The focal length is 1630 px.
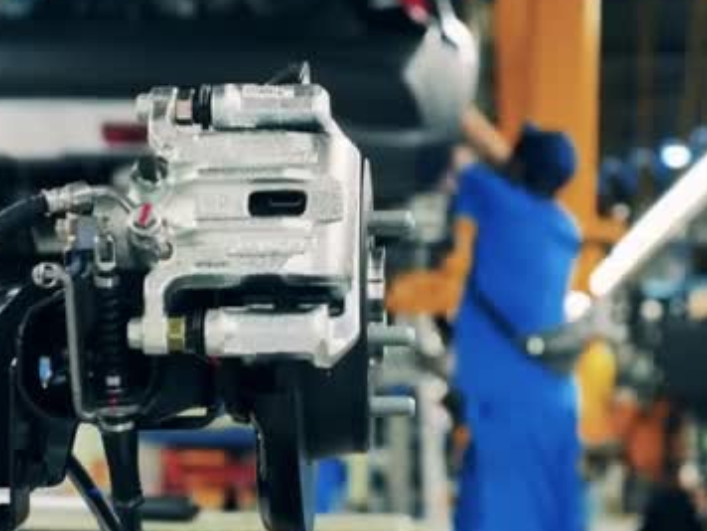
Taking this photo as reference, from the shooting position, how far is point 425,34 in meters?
3.70

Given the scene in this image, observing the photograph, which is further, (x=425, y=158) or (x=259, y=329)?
(x=425, y=158)

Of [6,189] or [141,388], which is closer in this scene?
[141,388]

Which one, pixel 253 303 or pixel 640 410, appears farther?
pixel 640 410

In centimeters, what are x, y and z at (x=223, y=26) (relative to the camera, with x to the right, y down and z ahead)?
(-29, -53, 362)

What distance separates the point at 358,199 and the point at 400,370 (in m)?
3.52

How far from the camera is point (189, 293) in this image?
1316 mm

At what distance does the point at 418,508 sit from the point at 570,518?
6.84 feet

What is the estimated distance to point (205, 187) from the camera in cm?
129

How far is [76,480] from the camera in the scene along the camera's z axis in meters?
1.66

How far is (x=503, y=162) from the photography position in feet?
14.8

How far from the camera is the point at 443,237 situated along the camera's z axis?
486 centimetres

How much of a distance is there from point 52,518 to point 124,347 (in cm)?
167

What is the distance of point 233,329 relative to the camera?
4.24 feet

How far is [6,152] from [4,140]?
3cm

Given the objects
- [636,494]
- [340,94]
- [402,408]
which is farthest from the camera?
[636,494]

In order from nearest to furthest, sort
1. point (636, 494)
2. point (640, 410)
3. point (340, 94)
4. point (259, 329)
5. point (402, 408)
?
point (259, 329) < point (402, 408) < point (340, 94) < point (640, 410) < point (636, 494)

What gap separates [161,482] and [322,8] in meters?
1.95

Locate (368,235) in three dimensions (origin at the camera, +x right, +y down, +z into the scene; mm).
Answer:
(13, -26, 1408)

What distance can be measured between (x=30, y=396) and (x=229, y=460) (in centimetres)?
386

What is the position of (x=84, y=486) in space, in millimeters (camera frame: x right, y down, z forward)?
(-274, 224, 1660)

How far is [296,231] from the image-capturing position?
1263 millimetres

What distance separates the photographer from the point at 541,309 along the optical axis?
14.5 feet
